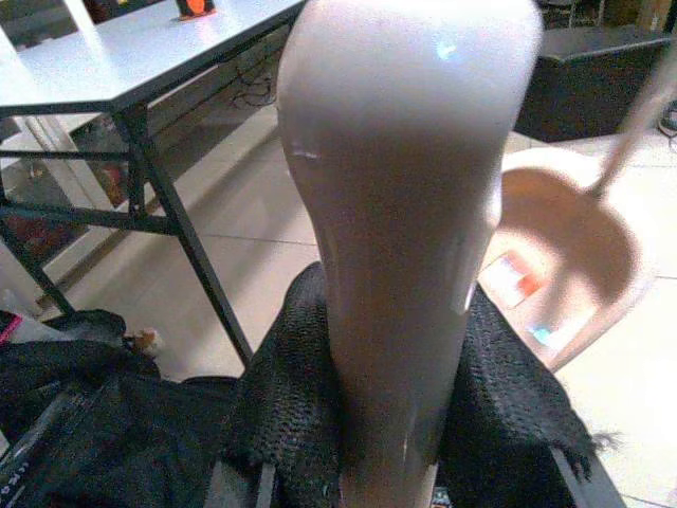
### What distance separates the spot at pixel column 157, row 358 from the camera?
1056 millimetres

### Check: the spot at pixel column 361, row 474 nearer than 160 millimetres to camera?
yep

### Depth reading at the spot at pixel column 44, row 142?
1245 millimetres

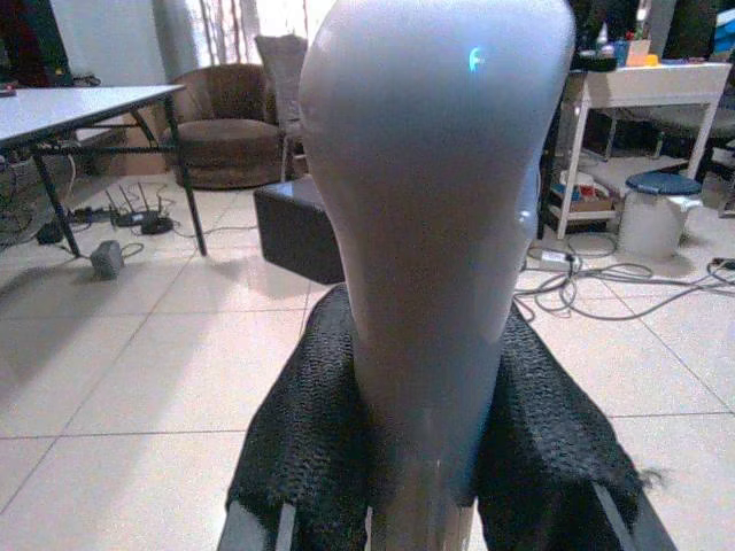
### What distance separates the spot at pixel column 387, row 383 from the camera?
59 millimetres

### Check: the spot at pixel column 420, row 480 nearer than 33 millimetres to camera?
nope

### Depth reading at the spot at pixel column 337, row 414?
60 millimetres

